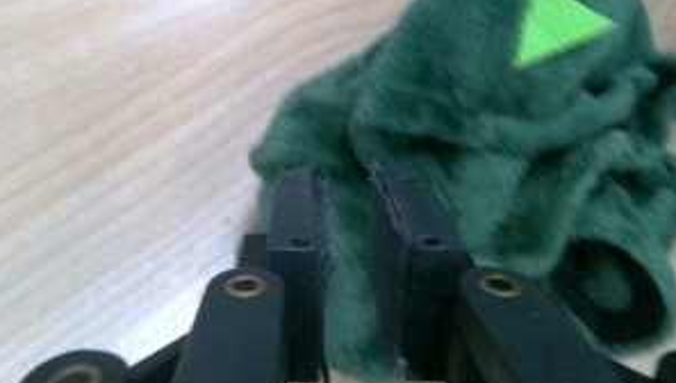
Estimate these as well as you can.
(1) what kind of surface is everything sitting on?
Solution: It's a light-coloured surface with a wood grain.
(2) Is the garment located at 497,135 less than 30 centimeters away from where the picture was taken?
Solution: yep
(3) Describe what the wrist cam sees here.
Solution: A crumpled, fuzzy dark green piece of fabric lies on a pale wood-grain surface, with a bright green patch near the top of the frame. Two black gripper fingers reach in from the bottom, in front of the fabric. The image is a bit blurry.
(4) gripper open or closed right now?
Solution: It's slightly open, with a narrow gap between the two fingers.
